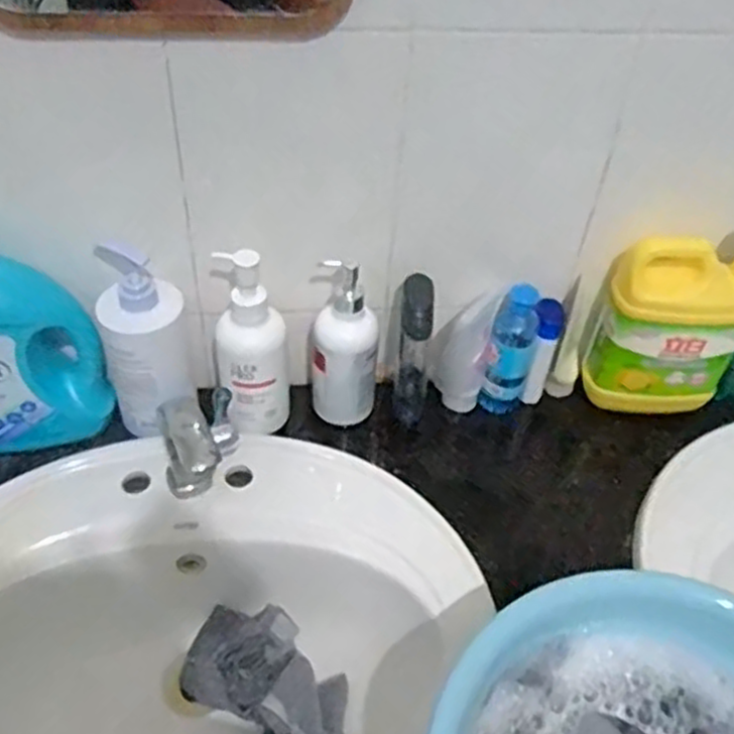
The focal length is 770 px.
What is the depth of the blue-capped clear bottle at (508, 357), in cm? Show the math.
Opposite edges: (528, 283), (492, 413)
True size: about 14.7 cm
Size in pixels = sqrt((528 - 492)^2 + (413 - 283)^2) = 135 px
Distance = focal length * true size / size in pixels = 770 * 14.7 / 135 = 83.8 cm
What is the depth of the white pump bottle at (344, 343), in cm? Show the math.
Opposite edges: (350, 263), (337, 426)
True size: about 17.1 cm
Size in pixels = sqrt((350 - 337)^2 + (426 - 263)^2) = 164 px
Distance = focal length * true size / size in pixels = 770 * 17.1 / 164 = 80.3 cm
